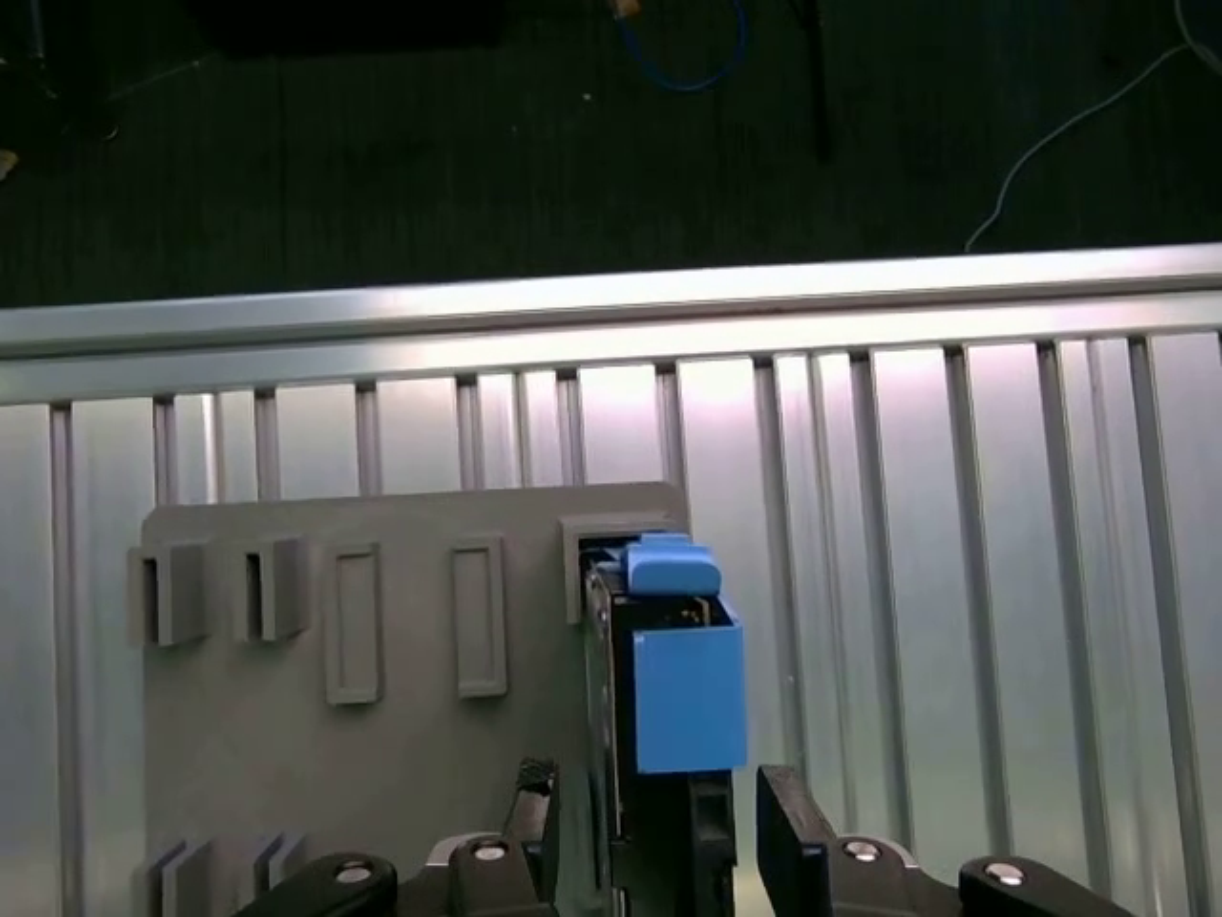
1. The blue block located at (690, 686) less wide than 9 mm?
nope
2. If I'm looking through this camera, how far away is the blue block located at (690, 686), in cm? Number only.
13.9
